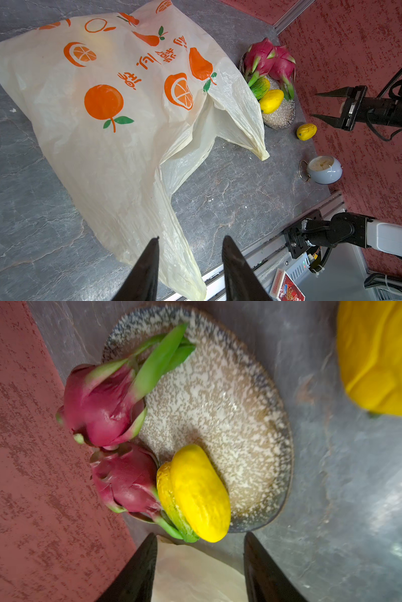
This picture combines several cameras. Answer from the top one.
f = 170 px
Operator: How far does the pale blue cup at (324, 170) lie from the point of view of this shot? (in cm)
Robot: approximately 54.0 centimetres
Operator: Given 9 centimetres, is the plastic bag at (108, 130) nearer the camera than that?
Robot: no
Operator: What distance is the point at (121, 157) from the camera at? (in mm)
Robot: approximately 174 millimetres
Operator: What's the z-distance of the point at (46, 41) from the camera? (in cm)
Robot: approximately 18.3 centimetres
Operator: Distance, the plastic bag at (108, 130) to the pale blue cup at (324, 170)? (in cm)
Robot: approximately 60.4 centimetres
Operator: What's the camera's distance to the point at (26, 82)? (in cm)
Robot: approximately 16.3 centimetres
